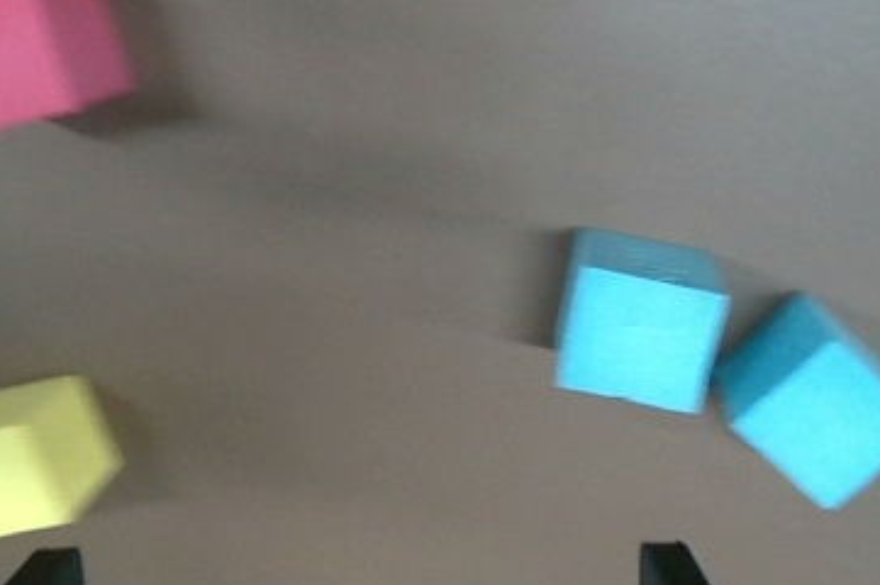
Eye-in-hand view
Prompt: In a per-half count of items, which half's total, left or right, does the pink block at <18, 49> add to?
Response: Left

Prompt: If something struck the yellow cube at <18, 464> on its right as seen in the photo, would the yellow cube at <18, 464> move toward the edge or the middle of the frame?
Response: The edge

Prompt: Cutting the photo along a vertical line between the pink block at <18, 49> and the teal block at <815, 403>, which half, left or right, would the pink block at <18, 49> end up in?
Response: Left

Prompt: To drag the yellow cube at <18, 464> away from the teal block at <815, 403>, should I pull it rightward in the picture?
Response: No

